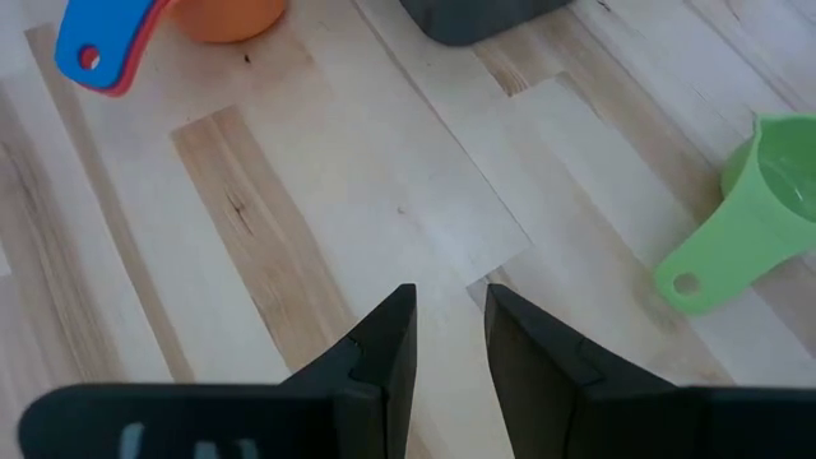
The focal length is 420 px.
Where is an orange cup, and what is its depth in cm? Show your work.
Pixel: (219, 21)
Edges: (175, 21), (276, 21)
Apparent size = 276 - 175 = 101 px
Actual size ≈ 5.2 cm
Depth = focal length * actual size / apparent size = 420 * 5.2 / 101 = 21.6 cm
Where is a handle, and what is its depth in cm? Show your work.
Pixel: (735, 247)
Edges: (673, 305), (768, 220)
Apparent size = sqrt((768 - 673)^2 + (305 - 220)^2) = 127 px
Actual size ≈ 5.8 cm
Depth = focal length * actual size / apparent size = 420 * 5.8 / 127 = 19.2 cm
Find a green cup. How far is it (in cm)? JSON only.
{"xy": [757, 231], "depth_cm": 18.9}
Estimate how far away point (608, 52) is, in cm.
26.1
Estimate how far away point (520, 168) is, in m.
0.229
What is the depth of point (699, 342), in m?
0.206
